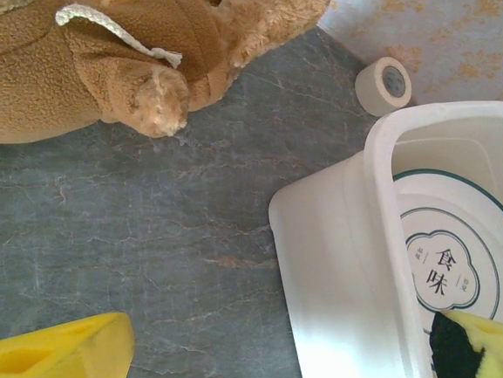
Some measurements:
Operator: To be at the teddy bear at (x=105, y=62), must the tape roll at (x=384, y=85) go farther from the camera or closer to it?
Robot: closer
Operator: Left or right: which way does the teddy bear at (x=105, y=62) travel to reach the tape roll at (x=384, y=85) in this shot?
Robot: right
